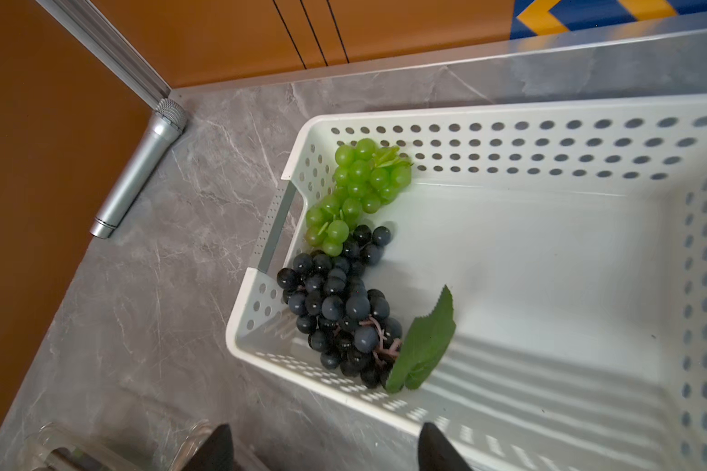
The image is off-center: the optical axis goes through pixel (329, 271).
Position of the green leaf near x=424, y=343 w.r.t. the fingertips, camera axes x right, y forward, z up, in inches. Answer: (2.6, 4.3, 0.1)
